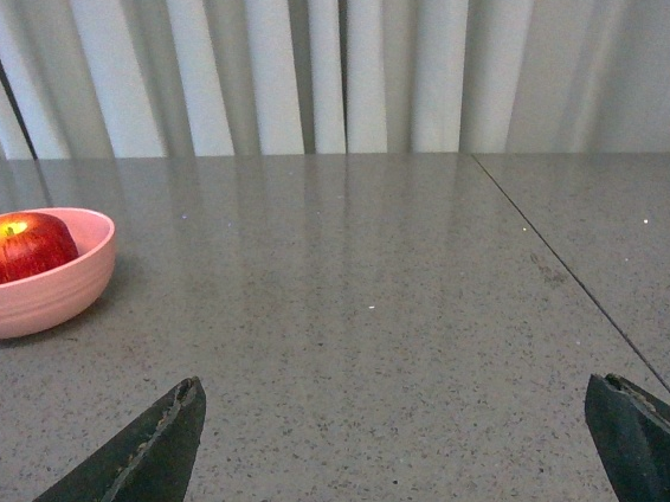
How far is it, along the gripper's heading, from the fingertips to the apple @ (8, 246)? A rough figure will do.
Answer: 8 inches in the pointing direction.
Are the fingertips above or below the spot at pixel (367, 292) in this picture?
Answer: The fingertips appear below the spot at pixel (367, 292) in the picture.
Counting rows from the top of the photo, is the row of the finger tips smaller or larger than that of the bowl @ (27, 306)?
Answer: The row number is larger for the finger tips.
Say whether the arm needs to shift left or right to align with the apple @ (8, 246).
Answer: From what I can see, left.
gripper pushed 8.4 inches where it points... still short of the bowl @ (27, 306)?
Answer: No.
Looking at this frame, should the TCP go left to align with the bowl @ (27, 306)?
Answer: Yes.
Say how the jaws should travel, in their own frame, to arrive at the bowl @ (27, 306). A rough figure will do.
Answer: You'd move 8 inches left, 3 inches down and 6 inches forward.
